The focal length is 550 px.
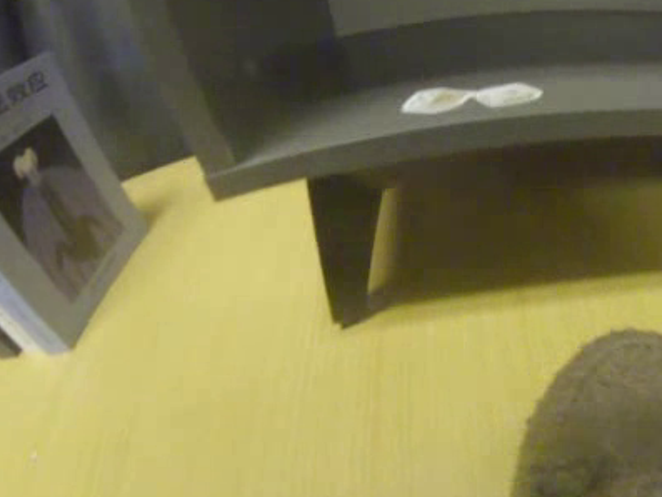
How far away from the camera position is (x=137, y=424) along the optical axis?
0.960ft

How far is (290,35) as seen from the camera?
1.030 feet

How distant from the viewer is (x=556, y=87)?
216 mm

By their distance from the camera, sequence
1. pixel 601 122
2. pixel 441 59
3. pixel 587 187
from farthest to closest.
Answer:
pixel 587 187
pixel 441 59
pixel 601 122

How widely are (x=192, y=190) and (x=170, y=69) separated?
1.164ft

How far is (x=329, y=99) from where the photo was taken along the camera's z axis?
26.9 cm

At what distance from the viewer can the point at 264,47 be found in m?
0.272

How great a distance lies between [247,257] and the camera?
1.301 feet

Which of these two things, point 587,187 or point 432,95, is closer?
point 432,95

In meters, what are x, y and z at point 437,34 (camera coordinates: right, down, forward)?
(0.059, -0.183, 0.370)

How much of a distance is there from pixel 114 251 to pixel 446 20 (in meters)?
0.348

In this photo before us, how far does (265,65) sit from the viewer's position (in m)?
0.270

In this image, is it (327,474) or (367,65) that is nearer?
(327,474)

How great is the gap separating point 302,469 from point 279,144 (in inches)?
6.37

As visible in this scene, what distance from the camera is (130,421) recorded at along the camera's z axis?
0.297 metres

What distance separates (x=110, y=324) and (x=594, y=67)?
36.4 centimetres

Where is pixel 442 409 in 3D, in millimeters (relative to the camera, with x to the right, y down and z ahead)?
(49, 83, 233)

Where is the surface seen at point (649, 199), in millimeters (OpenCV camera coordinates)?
(208, -50, 329)

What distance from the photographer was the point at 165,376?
1.044ft

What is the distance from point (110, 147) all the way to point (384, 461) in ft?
2.250

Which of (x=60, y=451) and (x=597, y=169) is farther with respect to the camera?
(x=597, y=169)

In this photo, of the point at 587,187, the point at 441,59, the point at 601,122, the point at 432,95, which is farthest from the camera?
the point at 587,187

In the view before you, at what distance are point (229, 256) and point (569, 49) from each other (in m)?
0.274
